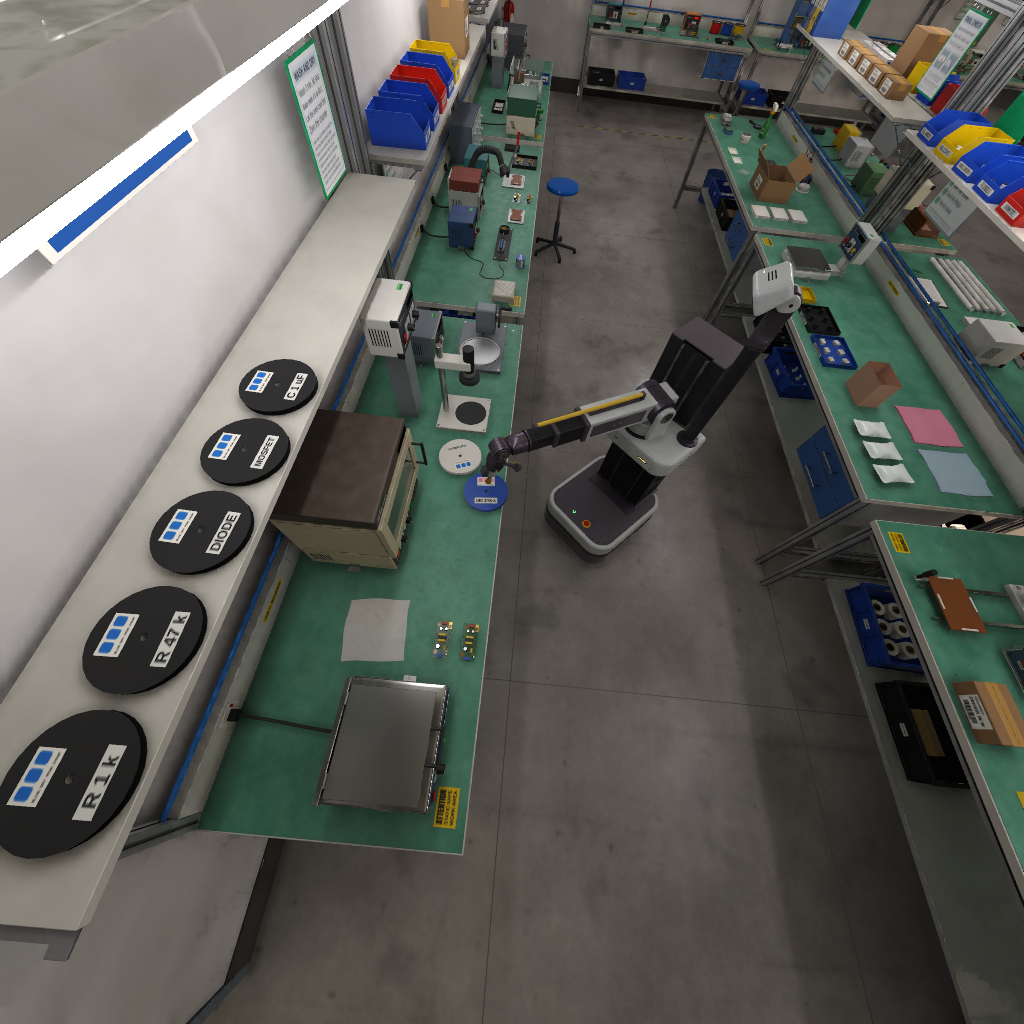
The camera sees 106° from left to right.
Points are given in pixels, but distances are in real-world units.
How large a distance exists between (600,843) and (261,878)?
4.467ft

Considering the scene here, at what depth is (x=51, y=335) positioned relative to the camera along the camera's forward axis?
63.3cm

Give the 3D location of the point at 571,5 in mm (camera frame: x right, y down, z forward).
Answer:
(839, -7139, 5355)

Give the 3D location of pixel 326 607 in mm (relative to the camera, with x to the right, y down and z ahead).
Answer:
(-628, 323, 1287)

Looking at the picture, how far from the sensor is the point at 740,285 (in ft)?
11.182

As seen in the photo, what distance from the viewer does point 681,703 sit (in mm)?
1952

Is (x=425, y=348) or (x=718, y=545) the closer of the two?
(x=425, y=348)

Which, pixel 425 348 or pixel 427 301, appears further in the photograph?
pixel 427 301

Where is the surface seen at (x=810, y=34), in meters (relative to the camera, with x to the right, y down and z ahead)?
(2.421, -3.872, 3.081)

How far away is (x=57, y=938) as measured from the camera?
0.501m

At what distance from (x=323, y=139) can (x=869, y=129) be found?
9.506 m

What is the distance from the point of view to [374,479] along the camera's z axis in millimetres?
1096

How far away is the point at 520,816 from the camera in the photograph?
1.691 meters

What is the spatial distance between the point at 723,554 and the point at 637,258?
3269 mm

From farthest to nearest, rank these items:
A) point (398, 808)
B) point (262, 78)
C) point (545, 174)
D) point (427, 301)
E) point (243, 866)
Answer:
point (545, 174) > point (427, 301) > point (243, 866) > point (262, 78) > point (398, 808)

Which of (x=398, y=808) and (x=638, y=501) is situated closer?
(x=398, y=808)

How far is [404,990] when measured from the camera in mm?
1424

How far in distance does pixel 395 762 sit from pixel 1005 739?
1.817 meters

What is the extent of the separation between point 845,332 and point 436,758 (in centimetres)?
298.9

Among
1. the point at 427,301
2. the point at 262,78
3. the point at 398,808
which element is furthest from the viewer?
the point at 427,301

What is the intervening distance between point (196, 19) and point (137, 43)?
0.254 feet

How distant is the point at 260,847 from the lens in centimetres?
143.3

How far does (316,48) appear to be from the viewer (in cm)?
125.3
